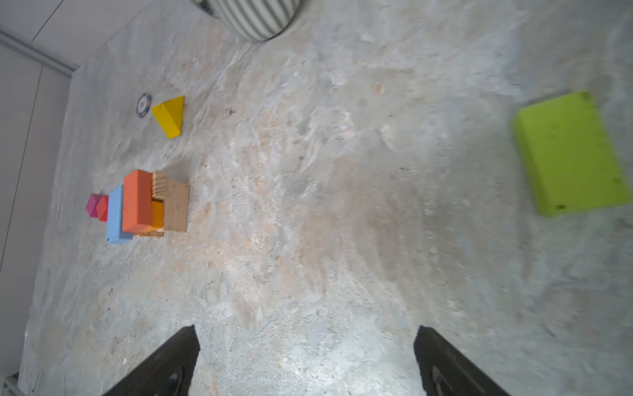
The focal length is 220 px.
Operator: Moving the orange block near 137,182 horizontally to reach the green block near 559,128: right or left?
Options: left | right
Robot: right
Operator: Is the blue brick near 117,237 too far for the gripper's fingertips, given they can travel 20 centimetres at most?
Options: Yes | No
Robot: Yes
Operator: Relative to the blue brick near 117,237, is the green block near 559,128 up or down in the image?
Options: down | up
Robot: up
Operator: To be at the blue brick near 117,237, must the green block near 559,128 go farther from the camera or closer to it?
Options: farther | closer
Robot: farther
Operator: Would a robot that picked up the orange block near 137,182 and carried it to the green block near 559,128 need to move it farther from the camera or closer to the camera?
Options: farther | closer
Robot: closer
